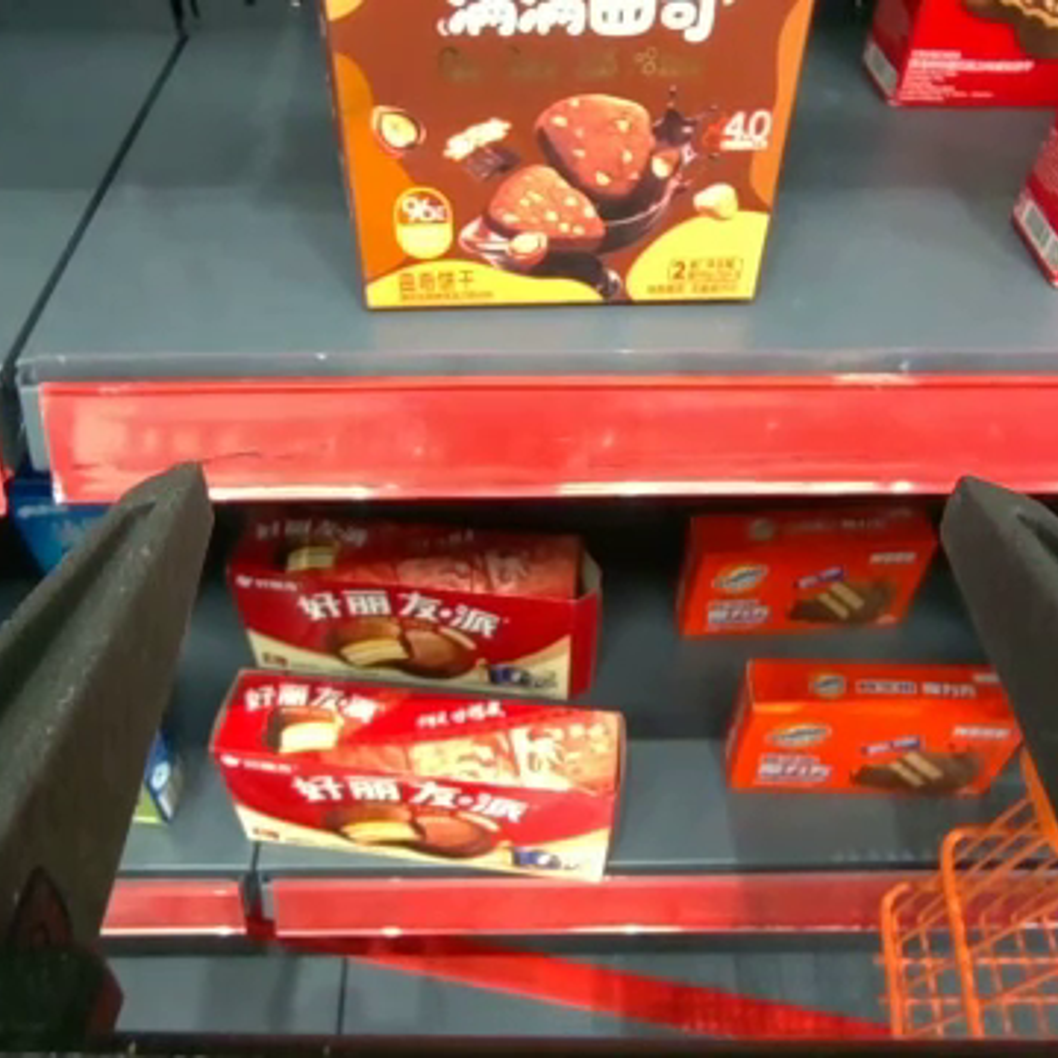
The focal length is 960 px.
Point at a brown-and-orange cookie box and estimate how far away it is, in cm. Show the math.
Location: (565, 148)
Edge pixels: (345, 154), (780, 154)
Apparent size = 780 - 345 = 435 px
Actual size: about 12.8 cm
Depth = focal length * actual size / apparent size = 960 * 12.8 / 435 = 28.2 cm
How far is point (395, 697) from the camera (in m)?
0.537
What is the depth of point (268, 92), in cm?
43.3
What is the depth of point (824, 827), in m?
0.609
